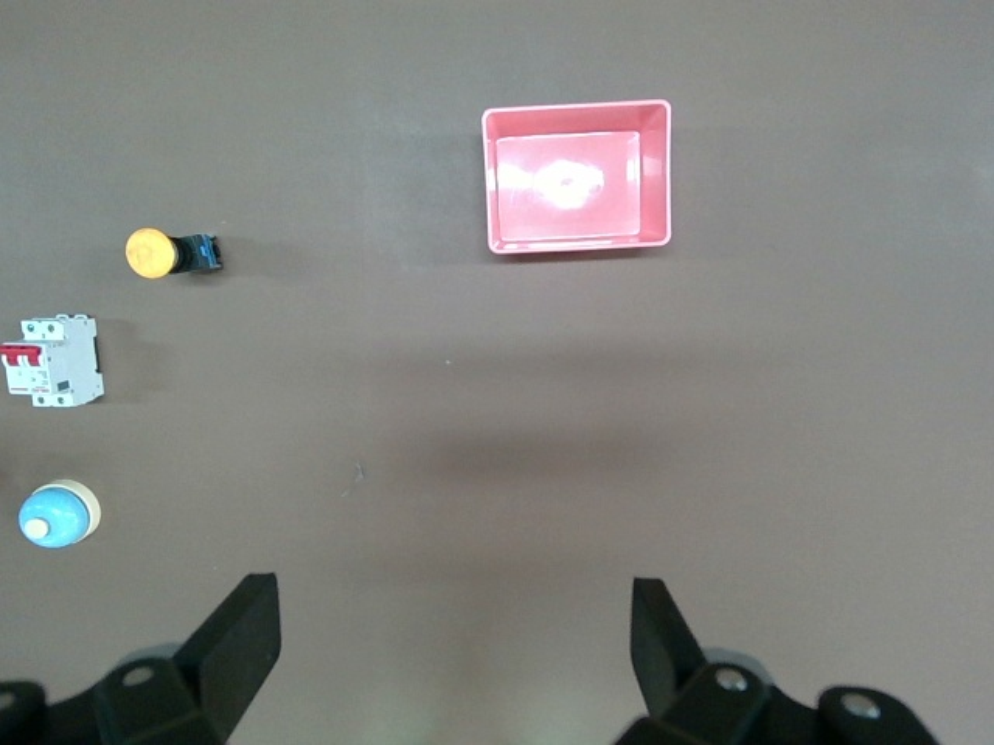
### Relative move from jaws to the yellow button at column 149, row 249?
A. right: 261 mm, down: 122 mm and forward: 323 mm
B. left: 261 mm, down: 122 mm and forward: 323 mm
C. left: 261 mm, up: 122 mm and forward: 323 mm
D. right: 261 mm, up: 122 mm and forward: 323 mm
C

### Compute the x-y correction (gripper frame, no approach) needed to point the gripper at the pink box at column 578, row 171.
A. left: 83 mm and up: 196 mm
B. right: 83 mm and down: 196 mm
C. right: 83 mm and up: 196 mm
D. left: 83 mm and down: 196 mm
C

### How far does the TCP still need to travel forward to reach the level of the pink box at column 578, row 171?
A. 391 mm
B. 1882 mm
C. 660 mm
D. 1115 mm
A

